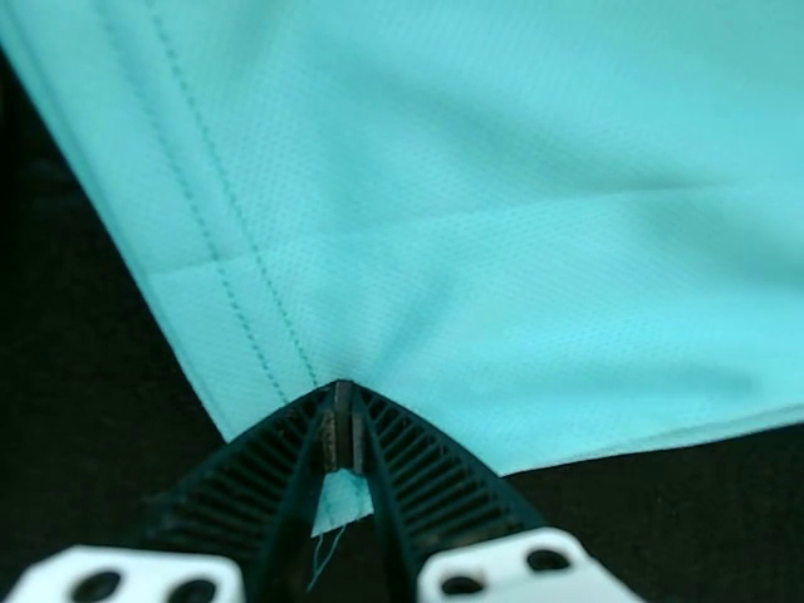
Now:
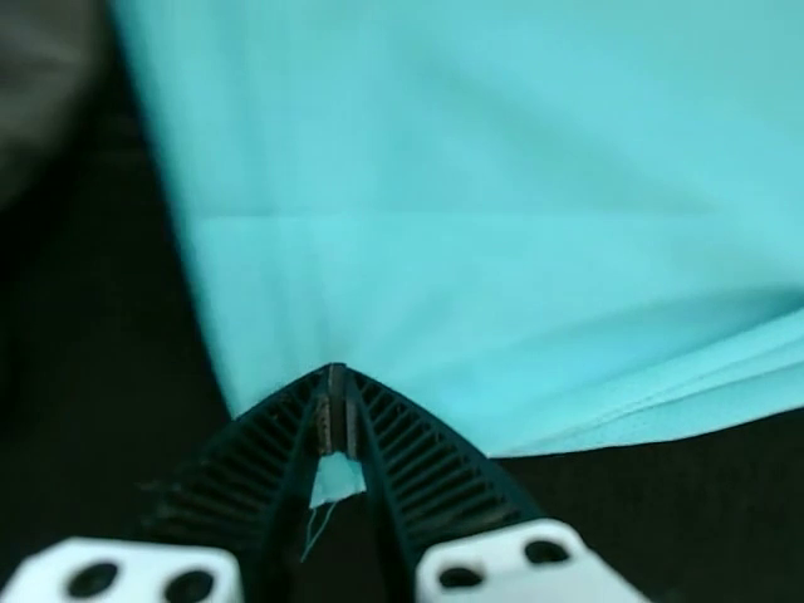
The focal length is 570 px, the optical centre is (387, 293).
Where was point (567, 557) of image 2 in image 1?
on the gripper
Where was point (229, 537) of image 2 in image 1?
on the gripper
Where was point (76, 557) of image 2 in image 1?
on the gripper
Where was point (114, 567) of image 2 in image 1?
on the gripper
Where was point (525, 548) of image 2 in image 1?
on the gripper
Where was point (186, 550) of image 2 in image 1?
on the gripper
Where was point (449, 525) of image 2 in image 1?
on the gripper
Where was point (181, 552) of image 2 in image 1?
on the gripper
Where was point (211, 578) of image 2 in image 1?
on the gripper
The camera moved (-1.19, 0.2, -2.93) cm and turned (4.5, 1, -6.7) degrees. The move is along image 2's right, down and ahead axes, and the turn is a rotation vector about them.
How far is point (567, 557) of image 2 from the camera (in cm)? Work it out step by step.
Match in image 1: it moves with the camera, so can't triangulate
Depth: about 7.7 cm
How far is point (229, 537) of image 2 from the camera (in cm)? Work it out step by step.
Match in image 1: it moves with the camera, so can't triangulate
Depth: about 8.1 cm
